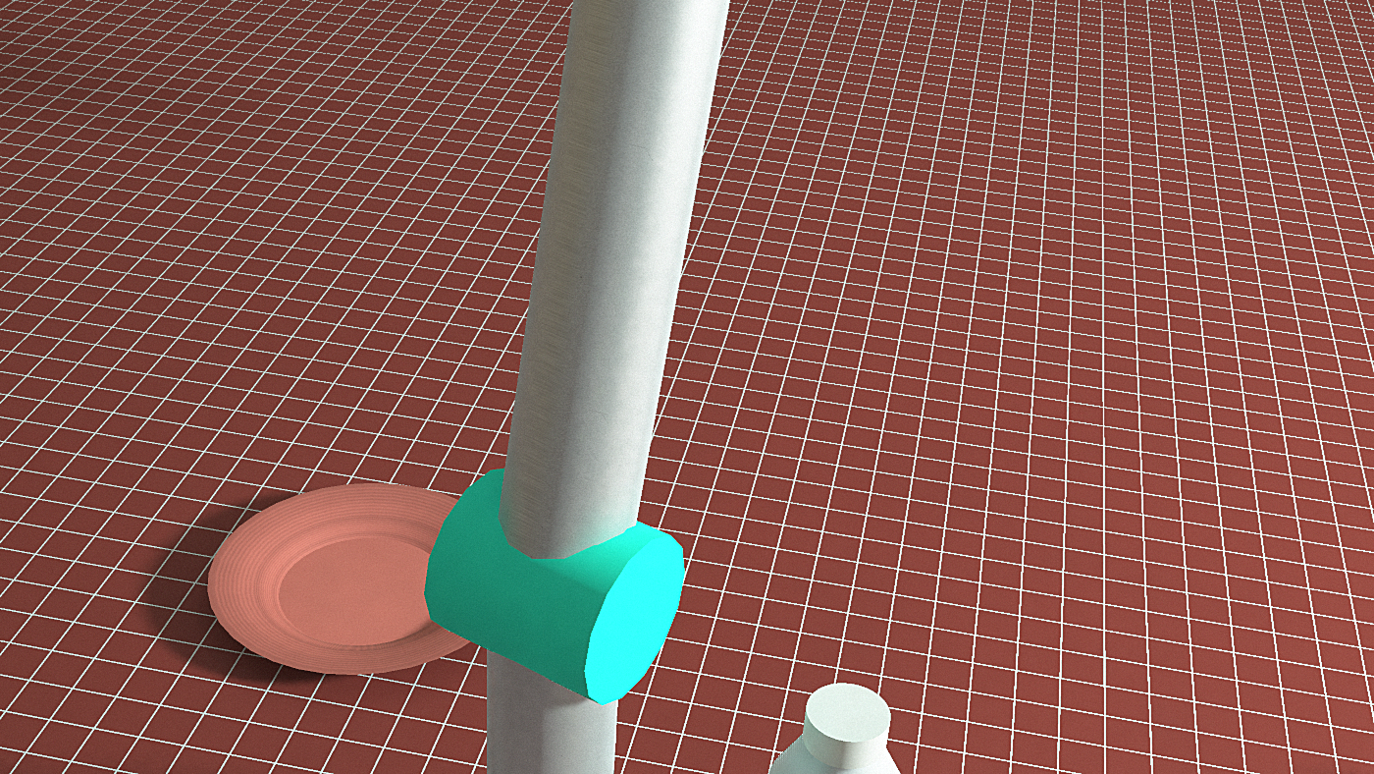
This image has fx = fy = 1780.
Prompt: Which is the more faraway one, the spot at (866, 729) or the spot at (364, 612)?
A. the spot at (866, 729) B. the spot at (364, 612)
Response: B

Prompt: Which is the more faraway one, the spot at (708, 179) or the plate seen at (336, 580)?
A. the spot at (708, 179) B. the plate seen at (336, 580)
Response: A

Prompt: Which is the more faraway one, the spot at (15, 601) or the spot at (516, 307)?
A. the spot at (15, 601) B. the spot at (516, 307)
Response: B

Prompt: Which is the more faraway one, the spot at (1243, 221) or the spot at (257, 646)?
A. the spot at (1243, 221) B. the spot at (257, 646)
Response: A

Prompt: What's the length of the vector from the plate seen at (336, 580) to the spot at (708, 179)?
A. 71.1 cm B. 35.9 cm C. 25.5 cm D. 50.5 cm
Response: D

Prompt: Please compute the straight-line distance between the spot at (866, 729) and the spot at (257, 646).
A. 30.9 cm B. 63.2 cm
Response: A

